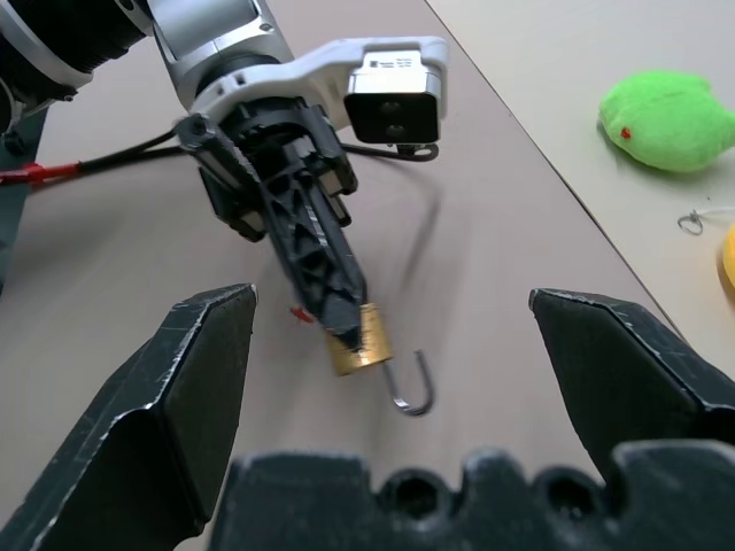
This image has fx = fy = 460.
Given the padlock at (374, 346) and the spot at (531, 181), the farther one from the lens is the spot at (531, 181).
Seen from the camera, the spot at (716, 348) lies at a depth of 25.7 cm.
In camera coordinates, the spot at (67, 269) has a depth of 27.1 cm.
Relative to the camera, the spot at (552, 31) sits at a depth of 48.4 cm.
